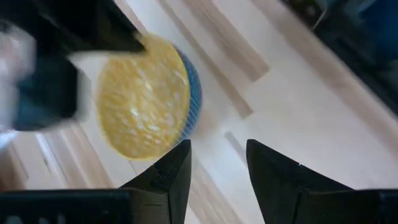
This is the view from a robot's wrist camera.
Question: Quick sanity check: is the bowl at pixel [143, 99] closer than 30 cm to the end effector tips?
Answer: Yes.

